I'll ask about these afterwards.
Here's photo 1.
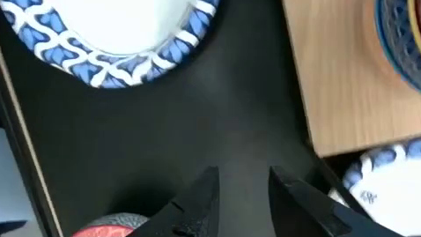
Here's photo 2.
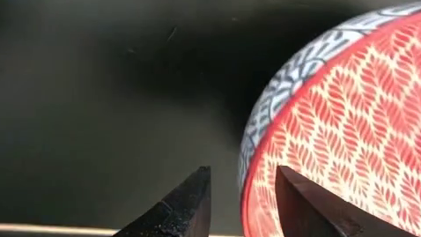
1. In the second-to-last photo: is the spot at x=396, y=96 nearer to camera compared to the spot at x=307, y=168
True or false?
True.
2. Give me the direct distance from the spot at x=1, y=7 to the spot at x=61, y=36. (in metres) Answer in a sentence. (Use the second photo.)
The spot at x=1, y=7 and the spot at x=61, y=36 sit about 0.024 m from each other.
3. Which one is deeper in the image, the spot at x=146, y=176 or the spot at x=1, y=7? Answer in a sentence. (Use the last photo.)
Seen from the camera, of the spot at x=1, y=7 and the spot at x=146, y=176 the further one is the spot at x=146, y=176.
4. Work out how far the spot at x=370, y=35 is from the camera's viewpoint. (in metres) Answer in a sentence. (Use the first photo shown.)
Looking through the camera, the spot at x=370, y=35 is about 0.205 m away.
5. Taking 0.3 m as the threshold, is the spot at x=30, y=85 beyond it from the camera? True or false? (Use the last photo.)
False.
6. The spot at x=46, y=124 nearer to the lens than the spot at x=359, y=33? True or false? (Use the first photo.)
False.
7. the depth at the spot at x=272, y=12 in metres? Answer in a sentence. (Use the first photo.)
The spot at x=272, y=12 appears at a camera distance of 0.253 m.
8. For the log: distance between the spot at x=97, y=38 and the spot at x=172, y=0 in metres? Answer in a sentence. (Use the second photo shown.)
The vector from the spot at x=97, y=38 to the spot at x=172, y=0 has a length of 0.037 m.
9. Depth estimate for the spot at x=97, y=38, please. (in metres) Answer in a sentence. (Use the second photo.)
The camera sees the spot at x=97, y=38 at a depth of 0.129 m.
